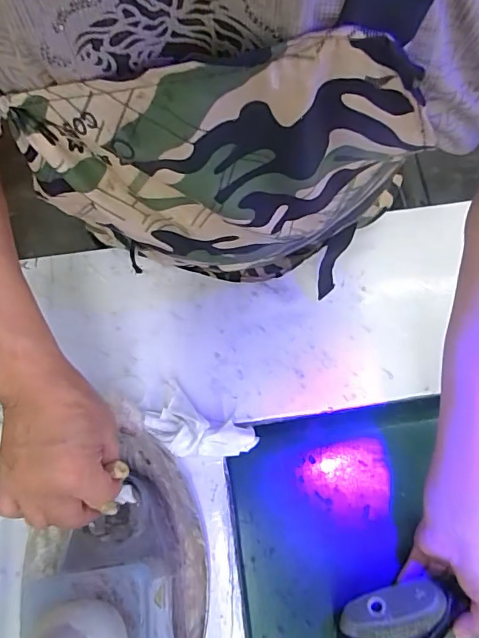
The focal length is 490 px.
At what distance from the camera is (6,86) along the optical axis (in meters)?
0.236

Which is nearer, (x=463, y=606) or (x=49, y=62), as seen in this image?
(x=49, y=62)

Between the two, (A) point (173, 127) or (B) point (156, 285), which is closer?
(A) point (173, 127)

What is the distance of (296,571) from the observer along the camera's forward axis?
533 mm

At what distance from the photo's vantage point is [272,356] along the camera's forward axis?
0.565 m

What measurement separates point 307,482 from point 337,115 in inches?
17.62

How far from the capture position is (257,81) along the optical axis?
20.0 centimetres

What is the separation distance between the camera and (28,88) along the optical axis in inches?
9.08

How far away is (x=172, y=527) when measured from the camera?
498 mm

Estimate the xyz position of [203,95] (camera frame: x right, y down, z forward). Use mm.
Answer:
(-15, -95, 211)

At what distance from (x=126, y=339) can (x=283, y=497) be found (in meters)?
0.261

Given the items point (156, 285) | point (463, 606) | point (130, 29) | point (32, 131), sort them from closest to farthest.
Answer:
point (130, 29), point (32, 131), point (463, 606), point (156, 285)

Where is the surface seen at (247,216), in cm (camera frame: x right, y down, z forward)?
(0.5, -5.9, 28.6)

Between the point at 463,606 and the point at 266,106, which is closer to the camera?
the point at 266,106

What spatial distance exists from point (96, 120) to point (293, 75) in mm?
96

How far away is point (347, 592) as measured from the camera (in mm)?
524

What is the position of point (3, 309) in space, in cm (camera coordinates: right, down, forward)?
(-17.0, -0.6, 36.4)

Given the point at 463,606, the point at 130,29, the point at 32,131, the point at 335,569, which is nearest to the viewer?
the point at 130,29

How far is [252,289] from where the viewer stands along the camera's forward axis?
1.949ft

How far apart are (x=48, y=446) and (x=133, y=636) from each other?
0.517 feet

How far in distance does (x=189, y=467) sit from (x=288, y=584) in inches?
6.68

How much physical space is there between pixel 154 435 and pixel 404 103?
0.420m

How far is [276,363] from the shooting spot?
562mm
